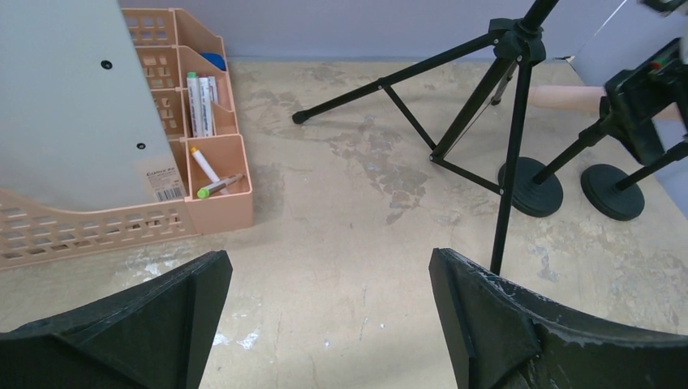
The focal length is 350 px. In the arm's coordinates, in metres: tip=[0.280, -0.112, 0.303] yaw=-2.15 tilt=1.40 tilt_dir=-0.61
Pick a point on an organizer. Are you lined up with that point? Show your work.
Organizer: at (46, 234)
Spot straight below the gripper: (290, 357)
Error right in the image: about -0.253 m
Error up in the image: about 0.095 m
Image right, in the arm's axes = (cos(yaw), sin(yaw)) = (cos(-2.15), sin(-2.15)) = (-0.547, -0.837)
Image up, in the arm's axes = (-sin(yaw), cos(yaw)) = (0.837, -0.547)
Move = error right * image right + error up * image up = -0.253 * (-0.547, -0.837) + 0.095 * (0.837, -0.547) = (0.218, 0.160) m
Goal = tip + move = (0.280, -0.112) + (0.218, 0.160) = (0.498, 0.048) m
Distance to move = sqrt(0.218^2 + 0.160^2) = 0.270 m
Lined up (within 0.02 m)? 0.270 >= 0.02, so no
